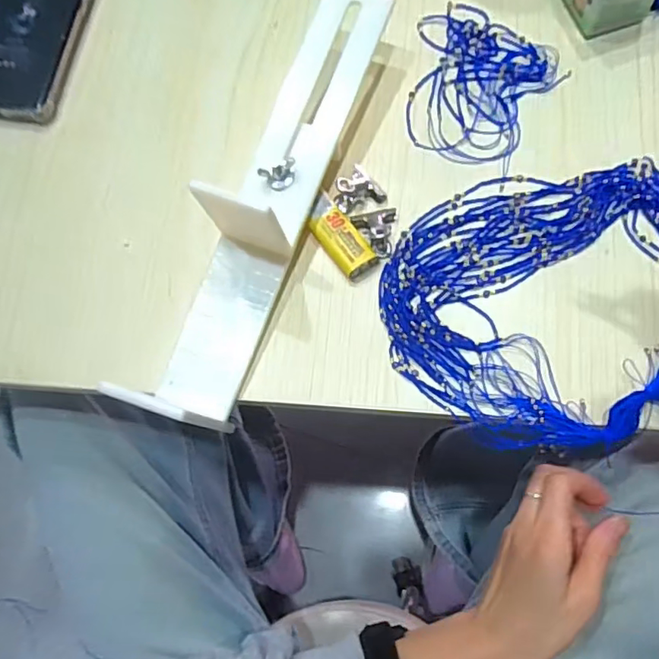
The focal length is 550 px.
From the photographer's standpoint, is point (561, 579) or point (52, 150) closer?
point (561, 579)

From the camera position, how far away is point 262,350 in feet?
1.111

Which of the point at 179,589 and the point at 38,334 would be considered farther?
the point at 179,589

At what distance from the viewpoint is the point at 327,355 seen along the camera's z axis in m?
0.338

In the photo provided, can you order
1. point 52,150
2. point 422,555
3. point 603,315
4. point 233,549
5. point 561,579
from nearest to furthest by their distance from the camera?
point 561,579, point 603,315, point 52,150, point 233,549, point 422,555

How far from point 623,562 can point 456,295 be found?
0.220 meters

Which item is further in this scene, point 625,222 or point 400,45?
point 400,45

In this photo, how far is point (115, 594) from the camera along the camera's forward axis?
1.383 feet

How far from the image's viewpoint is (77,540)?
0.415 m

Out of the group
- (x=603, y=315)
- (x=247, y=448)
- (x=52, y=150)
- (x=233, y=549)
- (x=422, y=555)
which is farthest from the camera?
(x=422, y=555)

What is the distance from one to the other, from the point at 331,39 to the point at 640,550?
15.71 inches

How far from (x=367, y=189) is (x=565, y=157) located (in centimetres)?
13.6

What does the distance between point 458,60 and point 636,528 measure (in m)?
0.350

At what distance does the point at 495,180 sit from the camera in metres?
0.367

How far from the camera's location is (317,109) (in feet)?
1.212

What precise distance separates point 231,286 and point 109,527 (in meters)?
0.221

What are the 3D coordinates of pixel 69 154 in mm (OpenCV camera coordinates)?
(-176, -117, 405)

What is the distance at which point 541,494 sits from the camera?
1.069 ft

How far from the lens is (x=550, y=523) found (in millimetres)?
305

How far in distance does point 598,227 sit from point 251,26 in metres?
0.288

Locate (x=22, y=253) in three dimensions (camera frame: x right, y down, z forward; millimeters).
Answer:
(-197, -47, 378)

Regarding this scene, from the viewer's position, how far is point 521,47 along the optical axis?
399mm

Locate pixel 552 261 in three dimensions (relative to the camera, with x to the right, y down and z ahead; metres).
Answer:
(0.142, -0.042, 0.342)
